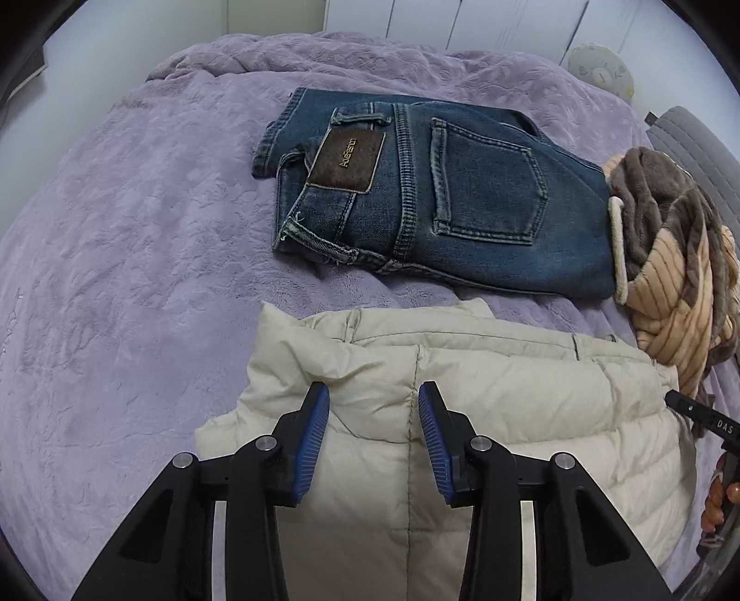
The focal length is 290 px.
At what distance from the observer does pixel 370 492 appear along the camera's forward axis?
111mm

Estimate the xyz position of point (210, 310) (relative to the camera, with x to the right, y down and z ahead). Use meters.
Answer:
(-0.118, -0.003, 0.184)

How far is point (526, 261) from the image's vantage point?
9.33 inches

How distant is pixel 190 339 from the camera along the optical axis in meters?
0.172

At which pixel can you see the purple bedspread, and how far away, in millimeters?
(130, 278), 181 millimeters

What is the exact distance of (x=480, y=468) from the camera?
2.57 inches

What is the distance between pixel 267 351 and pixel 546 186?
11.67 inches

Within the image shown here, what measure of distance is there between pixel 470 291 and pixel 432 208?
76 millimetres

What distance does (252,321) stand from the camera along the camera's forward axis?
0.613 feet

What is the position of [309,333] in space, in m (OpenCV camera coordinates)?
(-0.029, 0.008, 0.127)

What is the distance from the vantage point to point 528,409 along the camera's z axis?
0.123m

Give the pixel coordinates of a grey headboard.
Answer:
(694,139)

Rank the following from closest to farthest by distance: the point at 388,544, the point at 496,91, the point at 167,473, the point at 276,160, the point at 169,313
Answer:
the point at 167,473 → the point at 388,544 → the point at 169,313 → the point at 276,160 → the point at 496,91

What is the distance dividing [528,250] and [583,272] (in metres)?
0.072

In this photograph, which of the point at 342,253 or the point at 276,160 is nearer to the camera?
the point at 342,253

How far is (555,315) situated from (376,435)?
8.83 inches

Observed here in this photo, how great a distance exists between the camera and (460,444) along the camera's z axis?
0.245 feet

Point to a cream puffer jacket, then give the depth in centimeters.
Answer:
(486, 407), 12.4 centimeters

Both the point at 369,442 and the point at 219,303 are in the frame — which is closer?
the point at 369,442

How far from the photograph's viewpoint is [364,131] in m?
0.219
